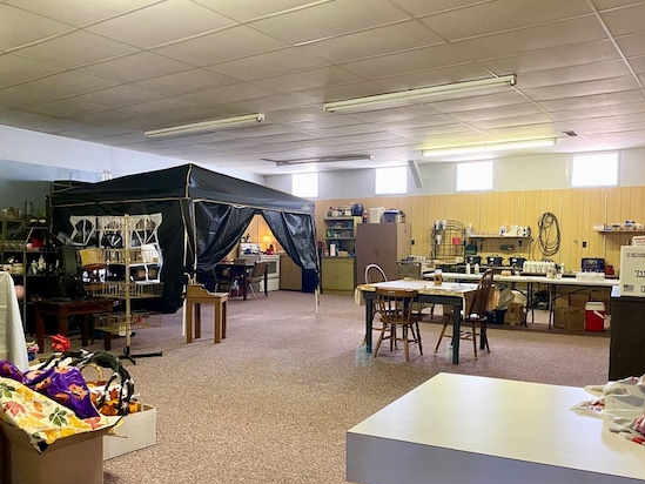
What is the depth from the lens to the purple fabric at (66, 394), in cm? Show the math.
Edge pixels: (25, 371), (99, 415)
Real span parallel to the image plane ≈ 43.7 cm
Span in the image = √((99 − 25)² + (415 − 371)²) = 86 px
Focal length ≈ 560 px
Depth = focal length × real span / span in the image = 560 × 43.7 / 86 = 284.6 cm
